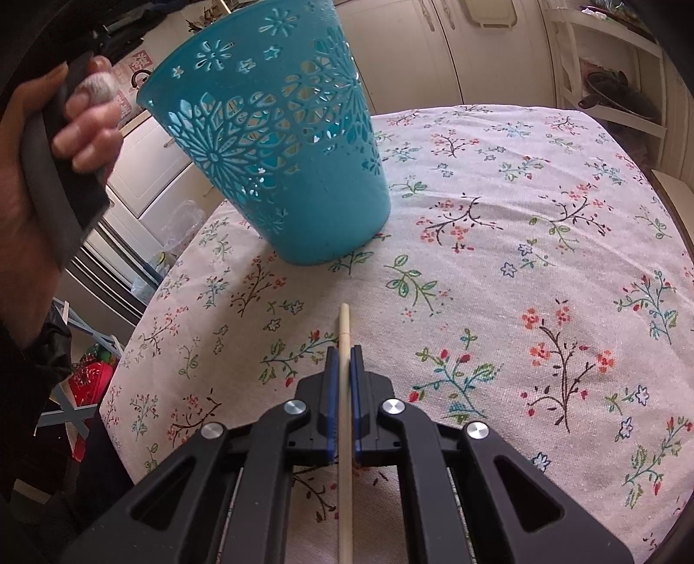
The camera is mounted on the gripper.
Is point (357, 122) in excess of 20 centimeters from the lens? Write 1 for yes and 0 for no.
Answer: 0
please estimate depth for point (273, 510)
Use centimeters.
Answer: 4.1 centimeters
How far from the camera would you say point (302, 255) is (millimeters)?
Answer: 177 millimeters
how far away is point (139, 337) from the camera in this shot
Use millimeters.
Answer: 220 millimeters
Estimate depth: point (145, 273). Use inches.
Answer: 26.5 inches
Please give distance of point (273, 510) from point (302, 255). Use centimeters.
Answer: 15.4 centimeters
